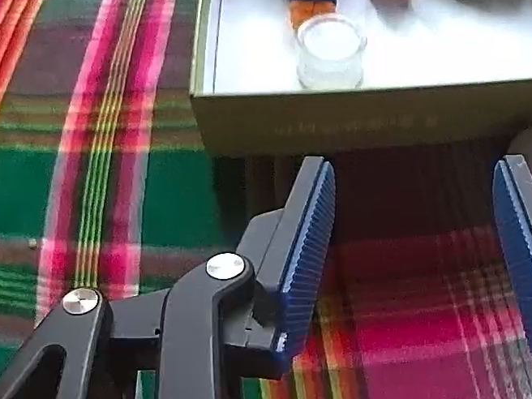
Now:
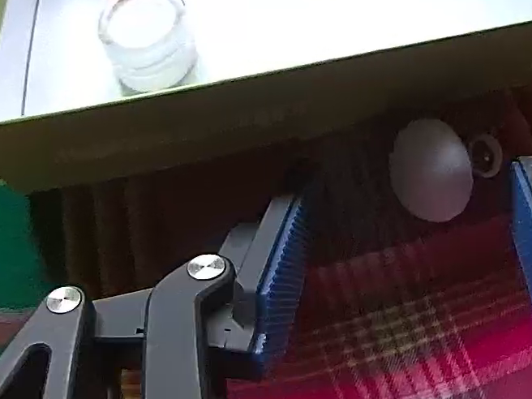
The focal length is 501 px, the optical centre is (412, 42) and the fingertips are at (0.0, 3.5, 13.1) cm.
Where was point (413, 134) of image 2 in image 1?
[525, 138]
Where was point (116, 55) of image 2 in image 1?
[308, 63]
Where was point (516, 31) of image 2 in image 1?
out of view
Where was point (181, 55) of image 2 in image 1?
[356, 69]
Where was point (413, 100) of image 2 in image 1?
[519, 122]
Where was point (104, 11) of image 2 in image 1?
[301, 28]
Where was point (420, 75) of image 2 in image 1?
[525, 104]
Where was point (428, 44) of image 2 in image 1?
out of view
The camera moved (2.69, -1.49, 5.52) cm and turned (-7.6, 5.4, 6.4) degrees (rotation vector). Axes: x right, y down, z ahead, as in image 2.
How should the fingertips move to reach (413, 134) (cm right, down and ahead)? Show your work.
Match in image 1: (525, 138)
Lens distortion: too large to triangulate
Depth ~ 11.9 cm
Right of the camera = (x - centre x) * depth / focal length = (413 - 412) * 11.9 / 501 = 0.0 cm
Down from the camera = (y - centre y) * depth / focal length = (134 - 42) * 11.9 / 501 = 2.2 cm
Offset = (right, down, depth) - fingertips = (0.0, 2.2, 11.9) - (0.0, 3.5, 13.1) = (0.0, -1.3, -1.2) cm
Between the fingers? maybe
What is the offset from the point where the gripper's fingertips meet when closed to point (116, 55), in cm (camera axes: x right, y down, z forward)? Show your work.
Match in image 1: (308, 63)
Lens distortion: too large to triangulate
Depth ~ 12.1 cm
Right of the camera ~ -8.2 cm
Down from the camera ~ 0.4 cm
Offset = (right, down, depth) - fingertips = (-8.2, 0.4, 12.1) - (0.0, 3.5, 13.1) = (-8.2, -3.1, -1.0) cm
Between the fingers? no
